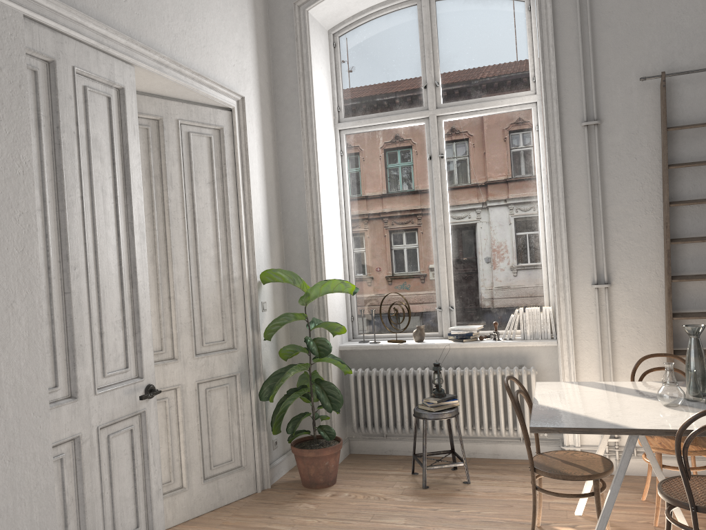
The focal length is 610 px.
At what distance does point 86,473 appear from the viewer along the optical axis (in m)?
2.92

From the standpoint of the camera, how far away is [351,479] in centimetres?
462

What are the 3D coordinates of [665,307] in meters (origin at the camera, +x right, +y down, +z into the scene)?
(2.17, 0.26, 4.24)

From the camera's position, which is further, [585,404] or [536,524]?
[536,524]

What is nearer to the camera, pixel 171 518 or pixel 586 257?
pixel 171 518

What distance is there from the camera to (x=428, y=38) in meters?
5.20

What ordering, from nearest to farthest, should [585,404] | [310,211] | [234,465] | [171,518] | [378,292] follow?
[585,404] < [171,518] < [234,465] < [310,211] < [378,292]

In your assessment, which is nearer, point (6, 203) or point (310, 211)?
point (6, 203)

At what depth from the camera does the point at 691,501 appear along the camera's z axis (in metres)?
2.69

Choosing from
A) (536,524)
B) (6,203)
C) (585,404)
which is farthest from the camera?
(536,524)

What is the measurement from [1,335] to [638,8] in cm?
439

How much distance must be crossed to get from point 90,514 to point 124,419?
1.59 feet

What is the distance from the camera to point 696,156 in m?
4.18

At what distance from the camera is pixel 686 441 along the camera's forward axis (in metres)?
2.66

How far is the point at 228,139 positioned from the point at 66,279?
6.23ft

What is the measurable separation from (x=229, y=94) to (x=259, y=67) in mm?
678

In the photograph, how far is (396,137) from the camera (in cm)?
535

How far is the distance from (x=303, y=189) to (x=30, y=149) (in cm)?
260

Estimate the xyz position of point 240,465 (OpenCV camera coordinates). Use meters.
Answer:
(-0.81, 1.41, 4.41)

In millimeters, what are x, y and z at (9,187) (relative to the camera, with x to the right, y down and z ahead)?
(-1449, -350, 2583)

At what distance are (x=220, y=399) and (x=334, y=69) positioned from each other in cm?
305

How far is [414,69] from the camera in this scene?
5.29 meters

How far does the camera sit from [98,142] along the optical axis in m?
3.17
